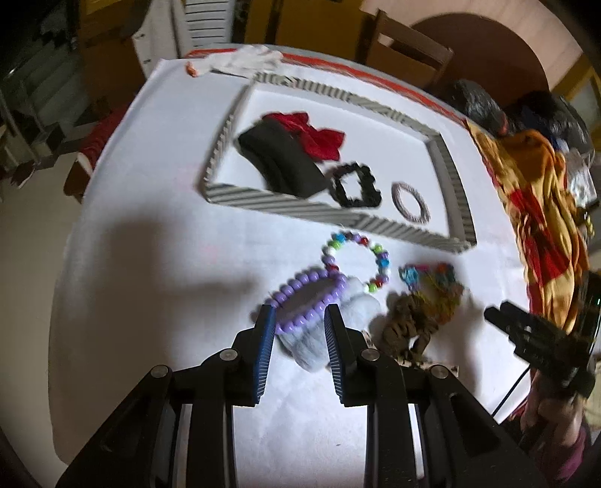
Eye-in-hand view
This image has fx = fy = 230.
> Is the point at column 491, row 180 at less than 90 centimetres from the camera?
yes
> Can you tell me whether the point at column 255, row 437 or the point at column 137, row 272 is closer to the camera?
the point at column 255, row 437
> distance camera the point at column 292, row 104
~29.2 centimetres
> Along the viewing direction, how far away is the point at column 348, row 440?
~16.3 centimetres
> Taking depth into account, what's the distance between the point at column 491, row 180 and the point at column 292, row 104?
~49.6 centimetres
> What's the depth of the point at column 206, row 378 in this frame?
~6.3 centimetres
